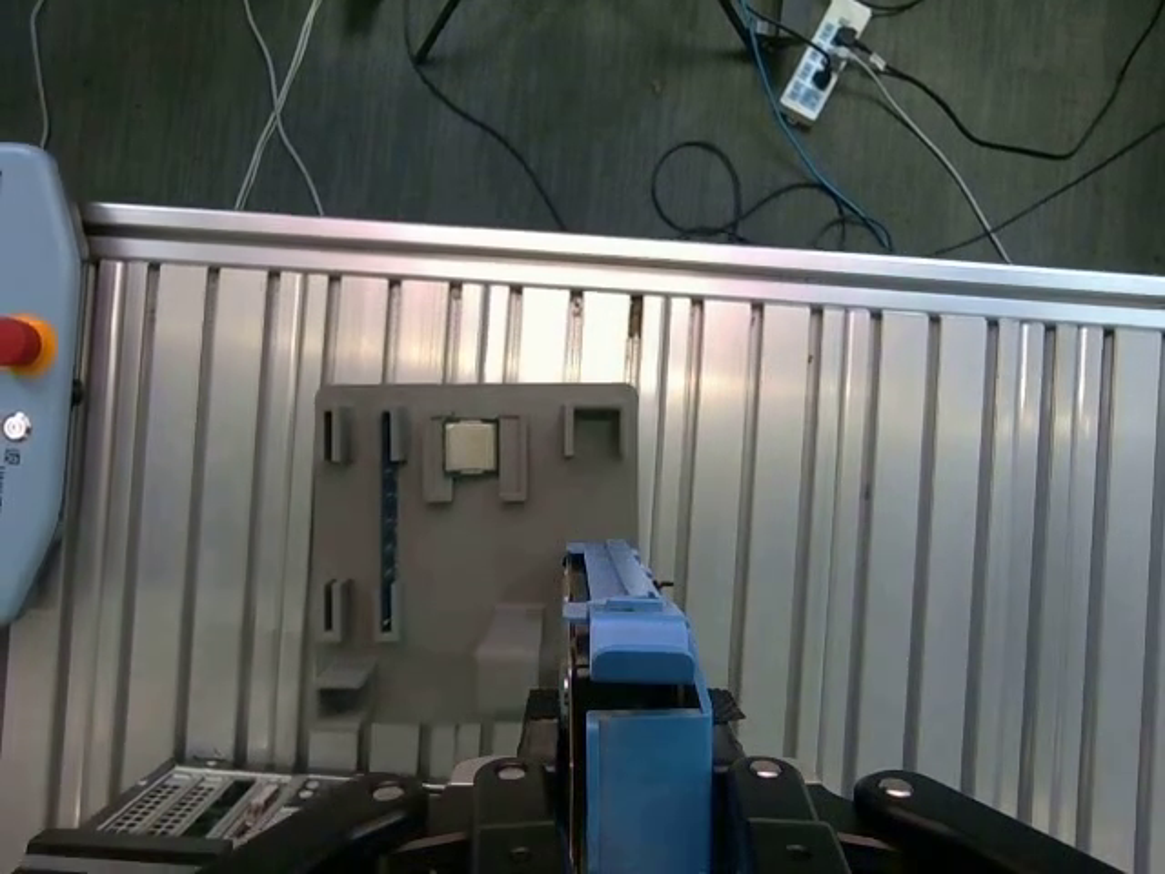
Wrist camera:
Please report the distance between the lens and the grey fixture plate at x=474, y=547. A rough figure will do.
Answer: about 0.46 meters
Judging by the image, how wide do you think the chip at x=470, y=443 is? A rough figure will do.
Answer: about 0.03 meters
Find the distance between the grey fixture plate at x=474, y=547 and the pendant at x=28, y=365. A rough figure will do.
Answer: about 0.29 meters
